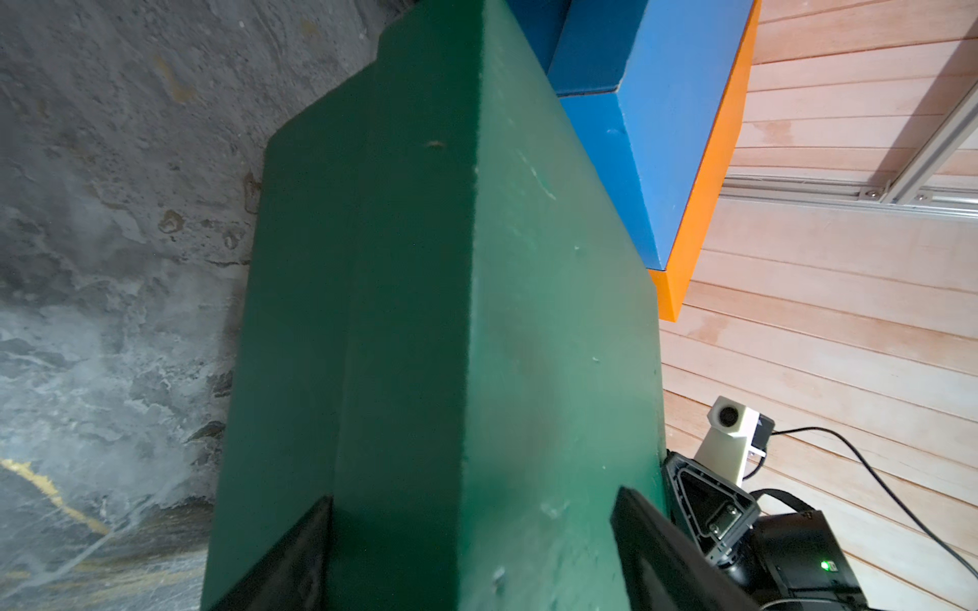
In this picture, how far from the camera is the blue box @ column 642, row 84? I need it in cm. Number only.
17.2
